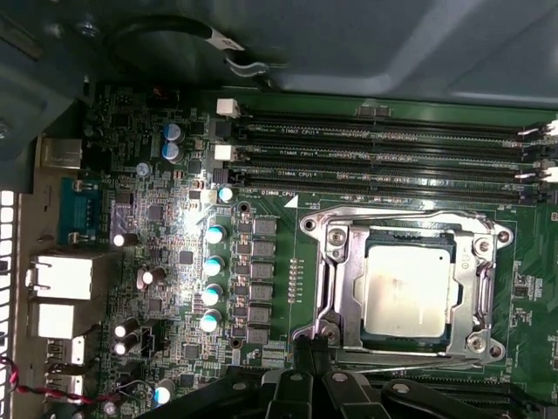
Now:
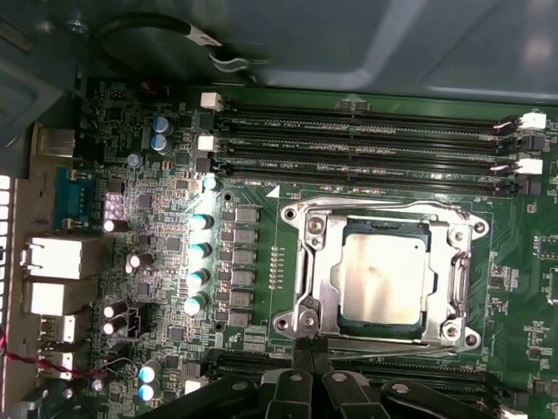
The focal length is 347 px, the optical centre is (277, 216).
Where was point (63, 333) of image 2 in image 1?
[71, 355]
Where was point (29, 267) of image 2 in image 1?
[35, 288]
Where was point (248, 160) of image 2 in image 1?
[264, 168]
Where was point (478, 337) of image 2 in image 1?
[502, 348]
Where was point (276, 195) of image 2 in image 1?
[295, 206]
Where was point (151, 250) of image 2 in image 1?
[163, 264]
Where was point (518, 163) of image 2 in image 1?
[546, 171]
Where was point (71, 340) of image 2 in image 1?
[80, 362]
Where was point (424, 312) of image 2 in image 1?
[448, 324]
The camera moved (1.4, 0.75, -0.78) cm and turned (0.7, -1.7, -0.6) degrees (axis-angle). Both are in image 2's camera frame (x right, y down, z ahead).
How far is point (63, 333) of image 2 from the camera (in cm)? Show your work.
Same point in image 1: (71, 355)
Lens distortion: small
With the camera's turn undone = (71, 355) rotated by (-0.7, 1.7, 0.6) degrees = (82, 355)
Disparity in y = 355 - 333 = 22 px
Pixels from centre = 355 - 216 = 139 px
Depth = (focal length × move down - pixels from centre × move ahead) / disparity = (347 × 0.75 - 139 × (-0.78)) / 22 = (260.25 - (-108.42)) / 22 = 368.67 / 22 = 16.8 cm
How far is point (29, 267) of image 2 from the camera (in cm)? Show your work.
Same point in image 1: (35, 288)
Lens distortion: small
With the camera's turn undone = (35, 288) rotated by (-0.7, 1.7, 0.6) degrees = (49, 289)
Disparity in y = 289 - 267 = 22 px
Pixels from centre = 289 - 216 = 73 px
Depth = (focal length × move down - pixels from centre × move ahead) / disparity = (347 × 0.75 - 73 × (-0.78)) / 22 = (260.25 - (-56.94)) / 22 = 317.19 / 22 = 14.4 cm
